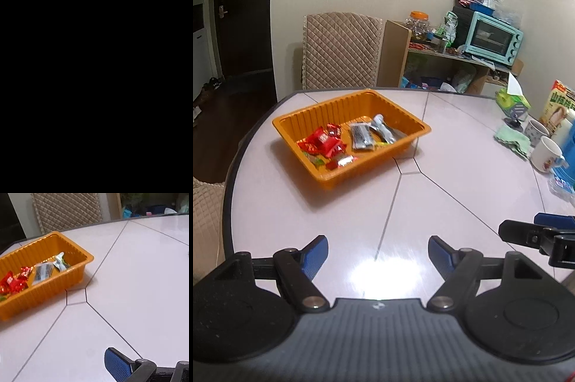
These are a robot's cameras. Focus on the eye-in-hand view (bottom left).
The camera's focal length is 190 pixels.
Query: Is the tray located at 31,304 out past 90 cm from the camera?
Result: Nope
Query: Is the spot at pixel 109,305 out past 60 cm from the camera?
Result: Nope
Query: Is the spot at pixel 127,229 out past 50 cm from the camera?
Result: Yep
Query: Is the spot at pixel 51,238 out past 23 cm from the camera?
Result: Yep
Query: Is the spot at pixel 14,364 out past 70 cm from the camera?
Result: Nope
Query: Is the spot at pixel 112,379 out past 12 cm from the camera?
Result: Yep
